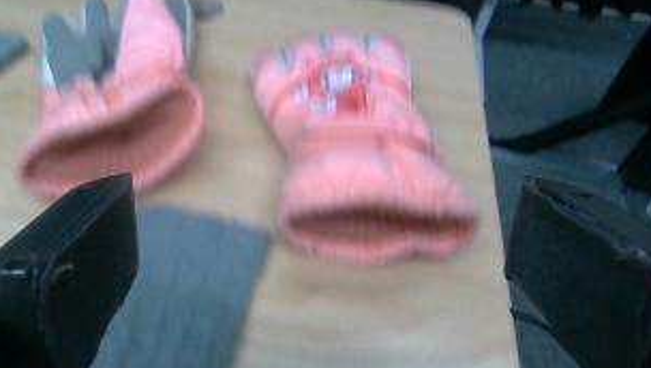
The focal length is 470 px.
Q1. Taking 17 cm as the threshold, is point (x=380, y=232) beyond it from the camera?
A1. Yes.

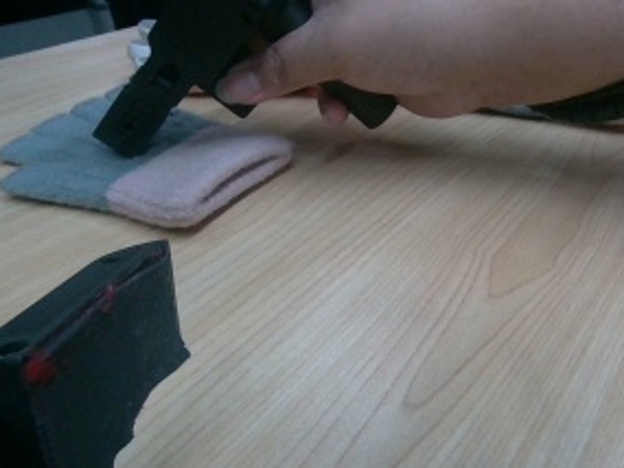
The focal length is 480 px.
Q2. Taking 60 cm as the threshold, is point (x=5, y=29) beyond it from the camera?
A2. Yes.

